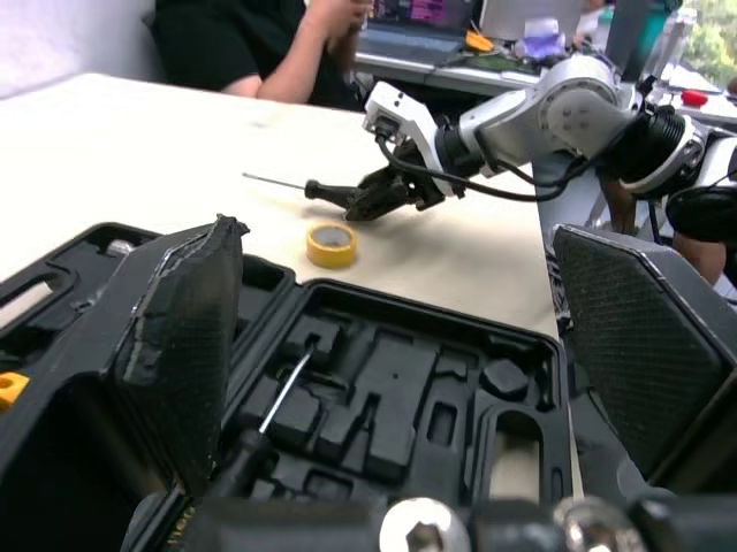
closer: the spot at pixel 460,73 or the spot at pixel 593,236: the spot at pixel 593,236
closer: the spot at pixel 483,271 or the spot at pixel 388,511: the spot at pixel 388,511
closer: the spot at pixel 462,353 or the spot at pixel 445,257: the spot at pixel 462,353
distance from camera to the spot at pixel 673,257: 7 centimetres
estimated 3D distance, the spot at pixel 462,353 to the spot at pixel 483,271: 13 centimetres
